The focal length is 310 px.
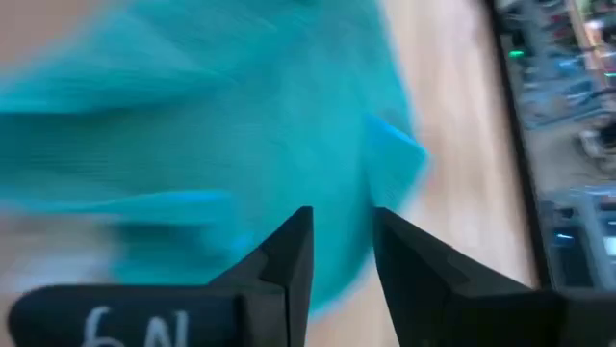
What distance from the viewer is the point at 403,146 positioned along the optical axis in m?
0.266

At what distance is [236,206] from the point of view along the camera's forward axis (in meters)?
0.150

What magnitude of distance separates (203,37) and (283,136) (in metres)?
0.066

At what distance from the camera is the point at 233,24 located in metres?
0.177

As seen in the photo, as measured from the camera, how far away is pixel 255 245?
0.490 feet

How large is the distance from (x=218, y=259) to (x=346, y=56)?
0.183 meters

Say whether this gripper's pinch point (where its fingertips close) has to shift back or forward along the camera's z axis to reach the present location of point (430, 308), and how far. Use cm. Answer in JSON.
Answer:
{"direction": "back", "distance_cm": 4.4}

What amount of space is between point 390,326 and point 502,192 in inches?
11.82

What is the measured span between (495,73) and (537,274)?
0.332 metres

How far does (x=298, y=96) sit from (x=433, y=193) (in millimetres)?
159

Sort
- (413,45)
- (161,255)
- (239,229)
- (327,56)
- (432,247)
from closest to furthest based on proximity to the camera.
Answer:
(432,247)
(161,255)
(239,229)
(327,56)
(413,45)

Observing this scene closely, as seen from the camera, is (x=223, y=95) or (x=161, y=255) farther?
(x=223, y=95)

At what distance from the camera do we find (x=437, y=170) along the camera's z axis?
11.75 inches

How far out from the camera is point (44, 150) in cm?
10.7

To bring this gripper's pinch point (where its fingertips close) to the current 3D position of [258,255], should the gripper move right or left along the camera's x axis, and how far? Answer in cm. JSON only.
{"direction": "left", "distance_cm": 2.2}

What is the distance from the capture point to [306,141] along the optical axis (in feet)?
0.629

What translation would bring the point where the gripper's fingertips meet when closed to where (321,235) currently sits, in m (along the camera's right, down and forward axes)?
(-0.003, 0.017, 0.070)

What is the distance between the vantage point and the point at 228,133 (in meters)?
0.158

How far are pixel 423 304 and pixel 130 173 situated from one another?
115mm

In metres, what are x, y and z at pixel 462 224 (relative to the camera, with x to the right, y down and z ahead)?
(0.151, 0.049, 0.306)

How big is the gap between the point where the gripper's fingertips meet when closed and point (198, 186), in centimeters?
6.9

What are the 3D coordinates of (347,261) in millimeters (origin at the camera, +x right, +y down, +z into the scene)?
(24, 52, 188)

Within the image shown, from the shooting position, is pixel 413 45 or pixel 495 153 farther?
pixel 495 153

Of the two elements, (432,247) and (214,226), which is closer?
(432,247)

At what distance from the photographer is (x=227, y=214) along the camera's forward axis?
14.6cm

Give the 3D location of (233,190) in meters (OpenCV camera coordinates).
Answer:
(-0.036, 0.008, 0.151)

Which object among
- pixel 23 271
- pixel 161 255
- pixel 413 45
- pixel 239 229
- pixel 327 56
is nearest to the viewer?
pixel 23 271
